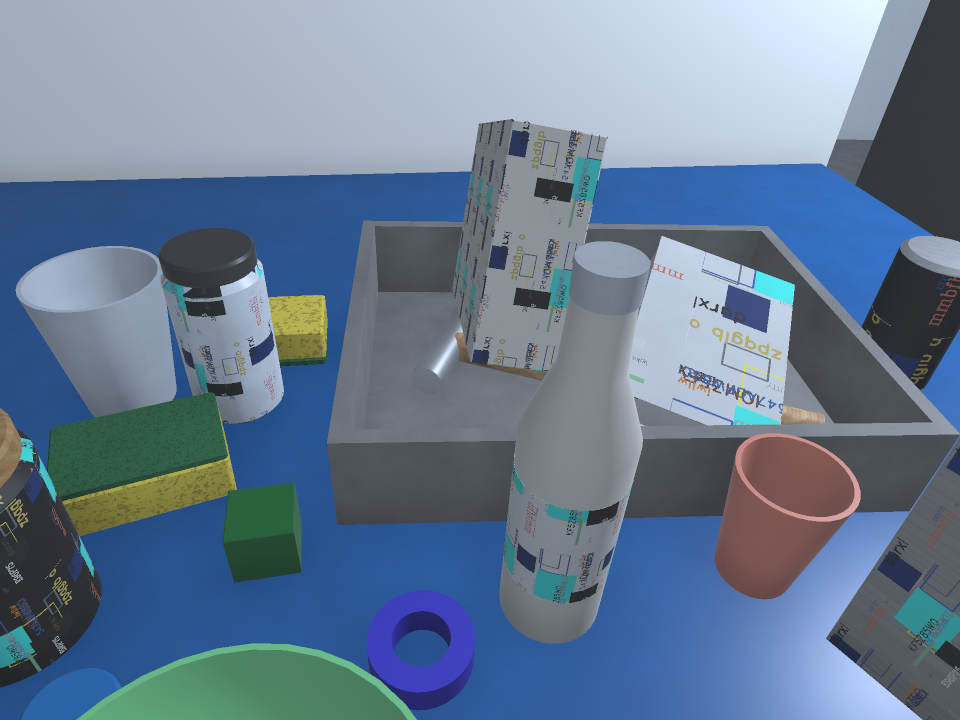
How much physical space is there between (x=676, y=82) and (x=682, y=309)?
0.527 meters

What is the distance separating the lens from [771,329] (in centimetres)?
53.1

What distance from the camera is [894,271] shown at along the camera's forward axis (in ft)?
1.779

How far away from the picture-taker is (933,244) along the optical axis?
0.538 m

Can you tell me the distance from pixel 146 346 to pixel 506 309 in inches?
10.27

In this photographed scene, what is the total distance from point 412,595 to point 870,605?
24.9 centimetres

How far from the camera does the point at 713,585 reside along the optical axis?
1.358 feet

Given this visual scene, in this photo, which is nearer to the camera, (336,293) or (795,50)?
(336,293)

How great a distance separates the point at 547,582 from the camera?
34.5cm

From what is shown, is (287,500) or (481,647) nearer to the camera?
(481,647)

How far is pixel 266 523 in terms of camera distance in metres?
0.387

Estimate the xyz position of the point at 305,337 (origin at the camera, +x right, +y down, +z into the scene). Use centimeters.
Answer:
(-14.6, -1.9, 55.3)

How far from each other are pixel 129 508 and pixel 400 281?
1.073ft

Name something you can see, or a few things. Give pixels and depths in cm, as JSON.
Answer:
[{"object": "block", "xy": [263, 532], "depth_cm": 38.2}, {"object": "can", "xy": [918, 306], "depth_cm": 52.9}]

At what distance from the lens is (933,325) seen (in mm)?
531

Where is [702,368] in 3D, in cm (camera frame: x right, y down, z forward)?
(16.7, 0.6, 49.7)

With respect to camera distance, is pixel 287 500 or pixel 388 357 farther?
pixel 388 357

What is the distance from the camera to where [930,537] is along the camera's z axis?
0.316 m
